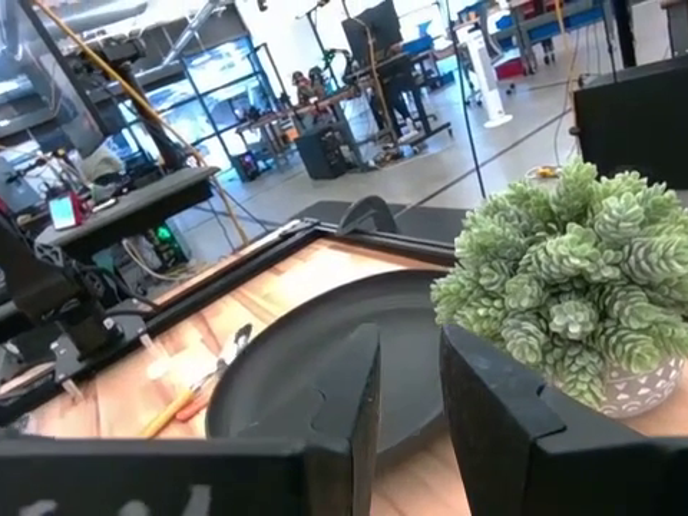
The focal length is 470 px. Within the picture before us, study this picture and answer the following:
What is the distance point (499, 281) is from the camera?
25.3cm

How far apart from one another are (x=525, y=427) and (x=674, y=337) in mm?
199

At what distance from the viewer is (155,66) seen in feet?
16.102

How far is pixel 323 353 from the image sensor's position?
470mm

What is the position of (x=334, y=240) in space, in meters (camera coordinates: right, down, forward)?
(-0.014, -0.029, 0.762)

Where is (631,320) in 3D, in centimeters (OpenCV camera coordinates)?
(13.5, 2.9, 20.8)

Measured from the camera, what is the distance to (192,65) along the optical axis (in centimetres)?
496.5

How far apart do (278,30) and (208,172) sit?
469.8 centimetres

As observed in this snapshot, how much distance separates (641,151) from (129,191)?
84.67 inches

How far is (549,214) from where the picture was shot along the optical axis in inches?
10.28

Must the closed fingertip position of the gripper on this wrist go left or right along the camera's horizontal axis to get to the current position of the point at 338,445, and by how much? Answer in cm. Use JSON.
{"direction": "left", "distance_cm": 1.7}

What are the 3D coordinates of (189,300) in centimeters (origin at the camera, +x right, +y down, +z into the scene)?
(-23.4, 6.5, 72.1)

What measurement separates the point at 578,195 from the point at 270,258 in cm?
58.5

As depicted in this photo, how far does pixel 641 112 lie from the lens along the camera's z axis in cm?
200.4

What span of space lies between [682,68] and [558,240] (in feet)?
7.407

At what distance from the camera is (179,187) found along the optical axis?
110.0cm

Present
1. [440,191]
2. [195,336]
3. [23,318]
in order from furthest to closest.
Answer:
[440,191]
[23,318]
[195,336]

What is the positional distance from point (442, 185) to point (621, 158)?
129.0 cm

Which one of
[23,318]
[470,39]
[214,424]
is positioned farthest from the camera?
[470,39]

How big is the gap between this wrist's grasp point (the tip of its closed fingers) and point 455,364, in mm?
19

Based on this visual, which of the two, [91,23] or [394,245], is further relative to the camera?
[91,23]

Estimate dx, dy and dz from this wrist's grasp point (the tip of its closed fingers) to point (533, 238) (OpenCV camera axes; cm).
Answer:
(9.1, -3.0, 14.8)

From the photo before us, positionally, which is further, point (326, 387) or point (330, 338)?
point (330, 338)

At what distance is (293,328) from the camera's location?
0.496m

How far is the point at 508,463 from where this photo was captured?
6.6 centimetres

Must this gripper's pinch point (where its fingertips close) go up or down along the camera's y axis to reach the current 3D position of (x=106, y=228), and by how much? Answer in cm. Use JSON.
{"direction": "up", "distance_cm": 8.2}

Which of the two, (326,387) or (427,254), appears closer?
(326,387)
